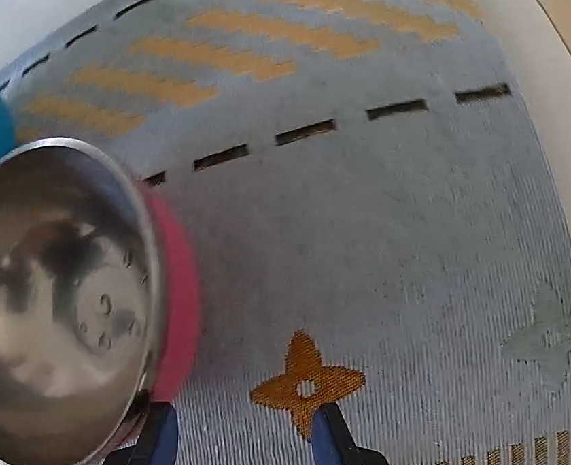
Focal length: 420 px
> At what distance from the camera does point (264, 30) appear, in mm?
221
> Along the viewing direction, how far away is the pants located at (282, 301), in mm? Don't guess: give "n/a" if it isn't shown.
n/a
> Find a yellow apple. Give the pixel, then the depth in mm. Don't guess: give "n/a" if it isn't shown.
n/a
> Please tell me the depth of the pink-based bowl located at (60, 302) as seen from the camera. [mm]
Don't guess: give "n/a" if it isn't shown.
166
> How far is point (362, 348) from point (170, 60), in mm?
193
